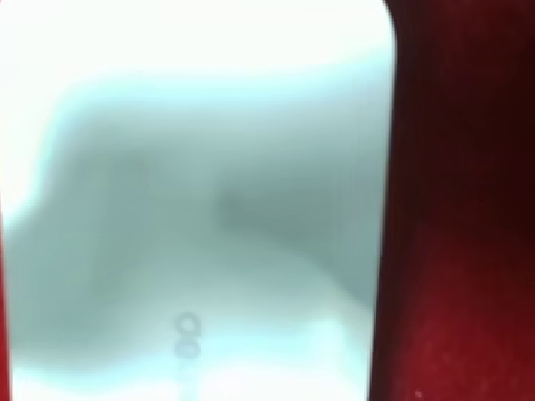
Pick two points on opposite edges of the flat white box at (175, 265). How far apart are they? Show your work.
Real span: about 6.1 cm
Edge pixels: (3, 265), (378, 265)
Apparent span = 378 - 3 = 375 px
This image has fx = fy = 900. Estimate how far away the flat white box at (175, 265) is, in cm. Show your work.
Depth = focal length * real span / apparent span = 900 * 6.1 / 375 = 14.6 cm
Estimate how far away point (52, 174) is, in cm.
14.3
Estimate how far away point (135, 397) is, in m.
0.156
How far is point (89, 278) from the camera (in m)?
0.149
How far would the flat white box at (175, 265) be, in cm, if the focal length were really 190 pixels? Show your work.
Depth = focal length * real span / apparent span = 190 * 6.1 / 375 = 3.1 cm
